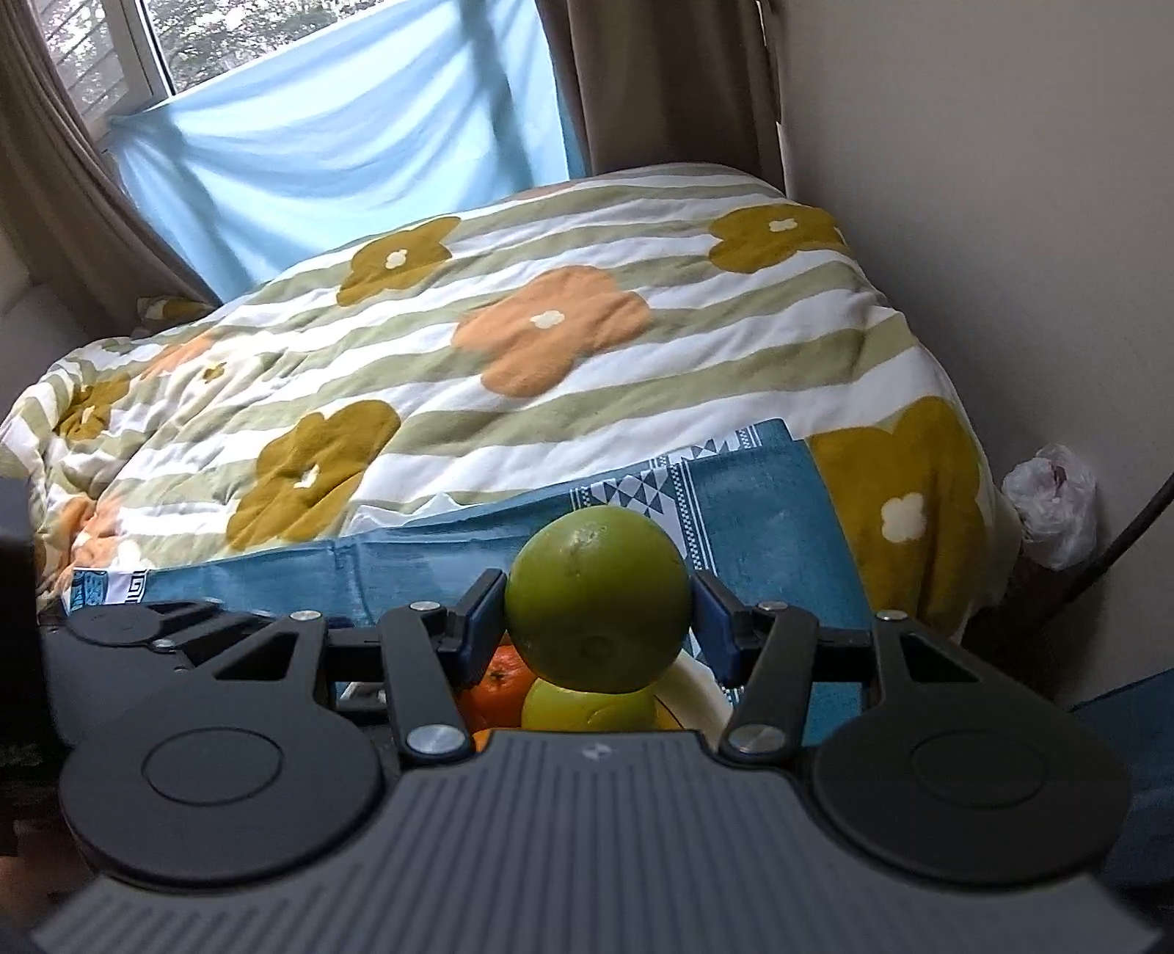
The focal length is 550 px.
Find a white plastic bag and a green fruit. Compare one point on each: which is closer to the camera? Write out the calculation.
White plastic bag: pixel (1049, 488), depth ≈ 51.8 cm
Green fruit: pixel (596, 591), depth ≈ 11.9 cm
Depths: 11.9 < 51.8
Closer: green fruit
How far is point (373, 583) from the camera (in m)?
0.314
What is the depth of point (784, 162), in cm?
115.7
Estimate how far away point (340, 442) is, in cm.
70.4
